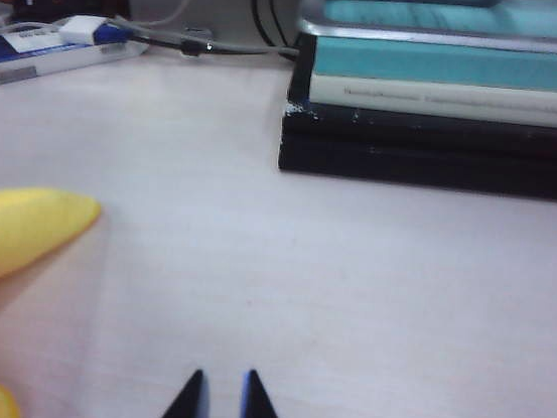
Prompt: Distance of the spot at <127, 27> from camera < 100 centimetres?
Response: Yes

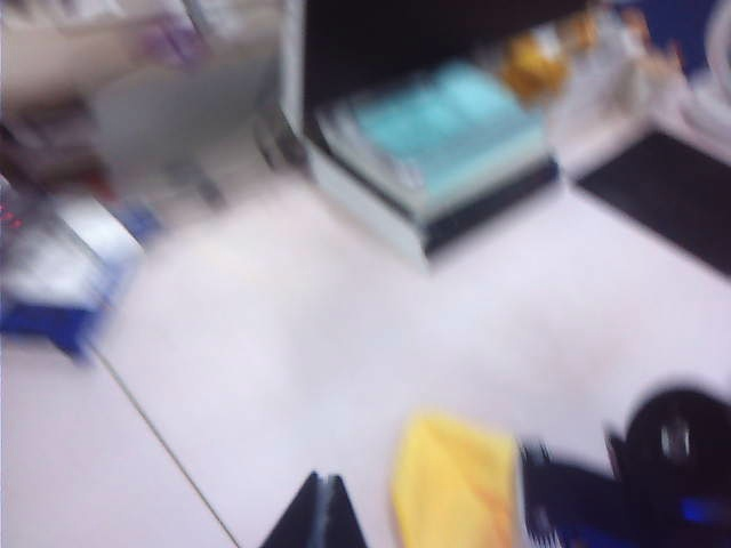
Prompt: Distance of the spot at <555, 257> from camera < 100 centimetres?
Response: Yes

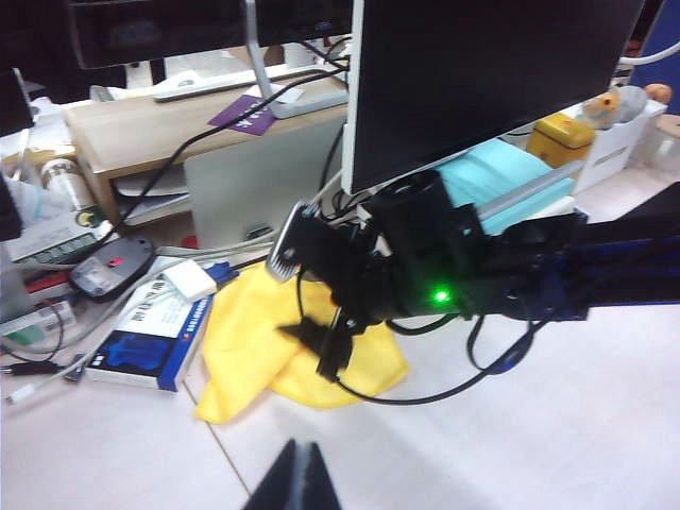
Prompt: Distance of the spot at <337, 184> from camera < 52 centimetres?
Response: No

